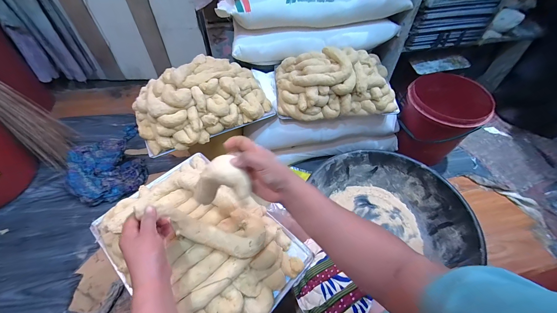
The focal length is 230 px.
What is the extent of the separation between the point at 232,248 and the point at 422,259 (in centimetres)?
31.4

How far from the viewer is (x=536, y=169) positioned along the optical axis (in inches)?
38.89

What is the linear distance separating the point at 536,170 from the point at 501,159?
11.5 centimetres

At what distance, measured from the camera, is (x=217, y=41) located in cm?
128.9

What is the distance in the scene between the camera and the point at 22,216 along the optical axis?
88.7 cm

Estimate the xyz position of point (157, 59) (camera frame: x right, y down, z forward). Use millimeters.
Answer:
(-686, -547, 1323)

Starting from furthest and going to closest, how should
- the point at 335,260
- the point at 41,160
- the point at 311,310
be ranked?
the point at 41,160 → the point at 311,310 → the point at 335,260

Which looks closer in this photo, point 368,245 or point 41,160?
point 368,245

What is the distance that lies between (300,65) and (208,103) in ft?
1.189

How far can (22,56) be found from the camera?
109.5 centimetres

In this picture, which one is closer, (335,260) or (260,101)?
(335,260)

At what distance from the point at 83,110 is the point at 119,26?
0.493 meters

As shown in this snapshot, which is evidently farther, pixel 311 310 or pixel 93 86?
pixel 93 86

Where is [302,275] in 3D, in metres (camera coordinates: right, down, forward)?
(0.055, 0.274, 0.537)

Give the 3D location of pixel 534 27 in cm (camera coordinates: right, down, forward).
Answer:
(115.1, -58.1, 105.4)

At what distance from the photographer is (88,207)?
939 mm

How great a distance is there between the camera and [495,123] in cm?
118.1

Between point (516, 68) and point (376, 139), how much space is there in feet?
3.407

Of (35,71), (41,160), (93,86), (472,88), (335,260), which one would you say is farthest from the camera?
(93,86)

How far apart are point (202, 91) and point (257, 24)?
35.9 cm

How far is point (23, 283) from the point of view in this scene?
2.547 ft

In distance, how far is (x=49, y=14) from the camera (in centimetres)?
108.7

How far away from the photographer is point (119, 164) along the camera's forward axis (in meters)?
1.050
